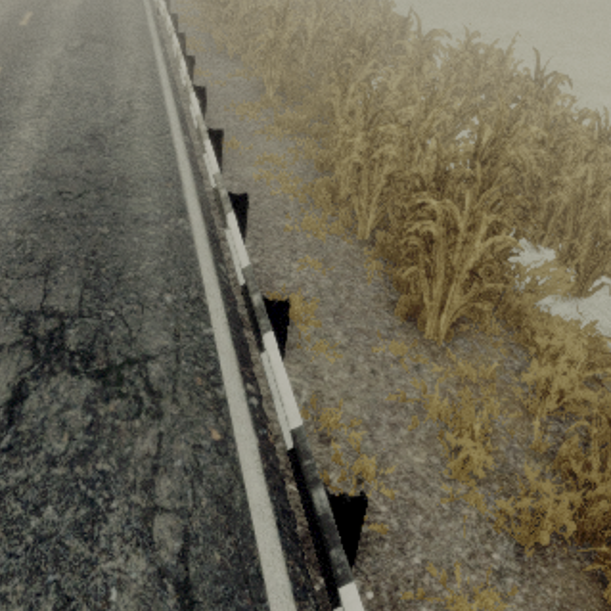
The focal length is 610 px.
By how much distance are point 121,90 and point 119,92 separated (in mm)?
133

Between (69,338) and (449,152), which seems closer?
(69,338)

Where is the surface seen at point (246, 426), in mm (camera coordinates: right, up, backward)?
(-533, -974, -5409)

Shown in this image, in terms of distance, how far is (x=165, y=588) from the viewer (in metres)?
4.23

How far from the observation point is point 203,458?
5059 millimetres

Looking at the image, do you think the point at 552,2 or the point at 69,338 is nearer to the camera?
the point at 69,338

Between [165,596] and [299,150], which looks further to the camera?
[299,150]

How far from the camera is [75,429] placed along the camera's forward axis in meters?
4.99

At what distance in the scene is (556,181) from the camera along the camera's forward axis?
8563 mm

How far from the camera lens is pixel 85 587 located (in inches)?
162

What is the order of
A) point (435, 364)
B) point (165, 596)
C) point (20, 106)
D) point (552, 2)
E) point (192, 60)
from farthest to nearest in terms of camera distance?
point (552, 2), point (192, 60), point (20, 106), point (435, 364), point (165, 596)

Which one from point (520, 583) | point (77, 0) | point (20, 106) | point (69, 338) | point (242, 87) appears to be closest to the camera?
point (520, 583)

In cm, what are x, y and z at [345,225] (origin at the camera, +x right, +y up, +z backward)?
(51, 113, -849)

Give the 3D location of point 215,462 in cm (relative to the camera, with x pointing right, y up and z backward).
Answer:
(-74, -119, -506)

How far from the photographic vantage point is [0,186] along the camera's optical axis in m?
7.81

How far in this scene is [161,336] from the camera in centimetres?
605

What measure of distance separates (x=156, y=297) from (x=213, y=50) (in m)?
10.9

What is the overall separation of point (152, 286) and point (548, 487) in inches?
157

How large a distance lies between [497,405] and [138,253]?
4018 millimetres

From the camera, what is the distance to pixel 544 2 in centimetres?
2765

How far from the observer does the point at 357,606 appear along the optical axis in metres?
3.53

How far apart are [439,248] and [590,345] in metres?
1.94

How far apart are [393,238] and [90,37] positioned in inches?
440
